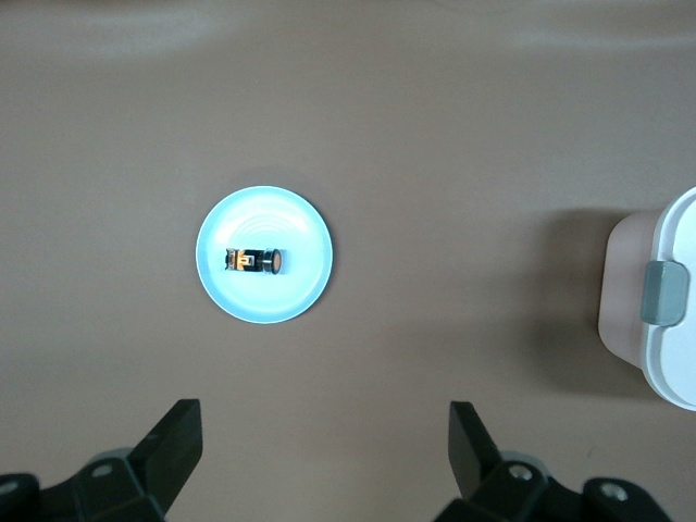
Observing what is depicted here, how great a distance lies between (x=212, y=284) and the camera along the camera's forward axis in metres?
0.586

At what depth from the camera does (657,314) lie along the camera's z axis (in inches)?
16.59

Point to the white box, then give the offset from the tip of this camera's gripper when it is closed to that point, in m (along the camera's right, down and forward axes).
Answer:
[676, 360], offset (0.341, 0.034, 0.260)

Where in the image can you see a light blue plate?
(262, 303)

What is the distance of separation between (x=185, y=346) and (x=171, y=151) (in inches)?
10.89

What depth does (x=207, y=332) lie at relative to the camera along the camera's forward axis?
1.969ft

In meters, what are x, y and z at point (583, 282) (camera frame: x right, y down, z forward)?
(0.319, 0.023, 0.577)

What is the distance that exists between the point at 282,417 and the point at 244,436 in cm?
6.3

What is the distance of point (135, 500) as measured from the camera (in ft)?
0.287

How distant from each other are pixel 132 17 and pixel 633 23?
2.235 feet

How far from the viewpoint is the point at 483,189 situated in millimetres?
575

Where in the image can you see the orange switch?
(252, 262)

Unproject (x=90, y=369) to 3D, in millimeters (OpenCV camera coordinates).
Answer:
(-380, 151, 609)

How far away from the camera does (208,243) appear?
583 mm

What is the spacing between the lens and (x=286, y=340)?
59.6cm

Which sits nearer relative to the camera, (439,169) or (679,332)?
(679,332)

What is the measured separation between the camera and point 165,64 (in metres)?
0.583

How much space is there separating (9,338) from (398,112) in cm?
64.9

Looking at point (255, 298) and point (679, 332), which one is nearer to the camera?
point (679, 332)
